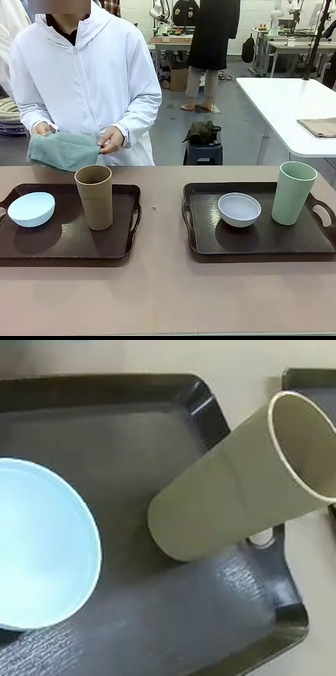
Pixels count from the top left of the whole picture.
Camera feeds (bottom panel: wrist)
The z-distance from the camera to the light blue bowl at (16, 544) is fifteen inches.
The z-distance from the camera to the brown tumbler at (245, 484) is sixteen inches.
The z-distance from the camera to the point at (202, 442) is twenty-four inches.
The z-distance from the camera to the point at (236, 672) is twenty inches.
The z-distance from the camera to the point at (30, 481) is sixteen inches.
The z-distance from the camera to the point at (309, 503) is sixteen inches.
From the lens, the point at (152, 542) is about twenty inches away.
